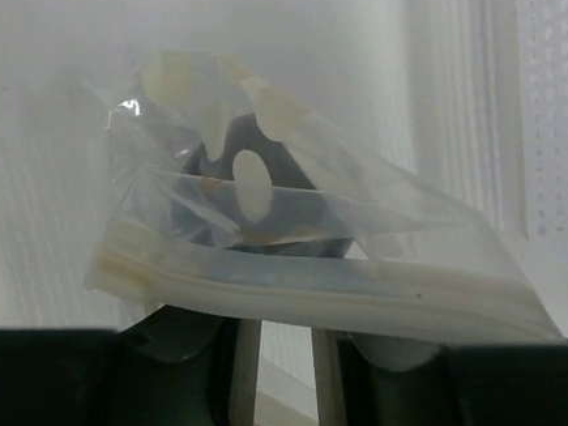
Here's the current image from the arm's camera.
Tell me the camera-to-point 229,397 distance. The depth is 3.2in.
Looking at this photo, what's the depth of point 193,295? It's 3.8in away.
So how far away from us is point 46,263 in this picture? 7.6in from the camera.
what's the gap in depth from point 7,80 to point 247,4 Point 247,4 is farther by 1.5in.
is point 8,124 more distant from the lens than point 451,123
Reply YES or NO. NO
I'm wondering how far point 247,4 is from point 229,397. 7.3in or so.
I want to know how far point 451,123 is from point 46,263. Around 8.3in.
